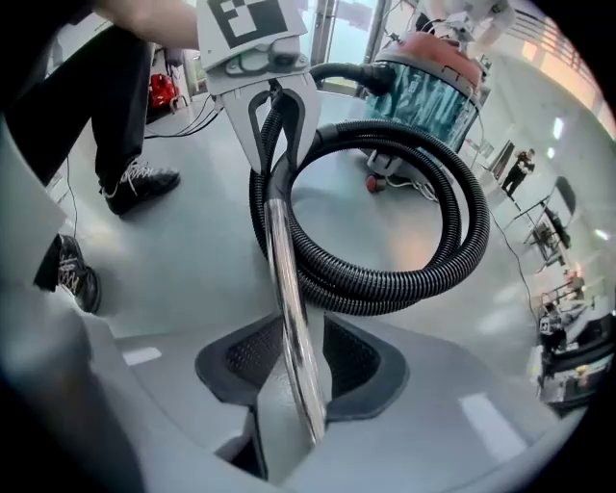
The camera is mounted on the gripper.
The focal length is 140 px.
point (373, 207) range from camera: 33 cm
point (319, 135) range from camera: 26 cm
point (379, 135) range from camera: 25 cm
